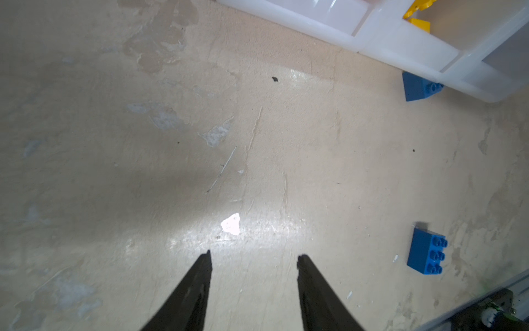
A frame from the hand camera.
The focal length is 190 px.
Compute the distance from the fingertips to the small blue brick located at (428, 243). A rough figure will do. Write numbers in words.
Twenty-five centimetres.
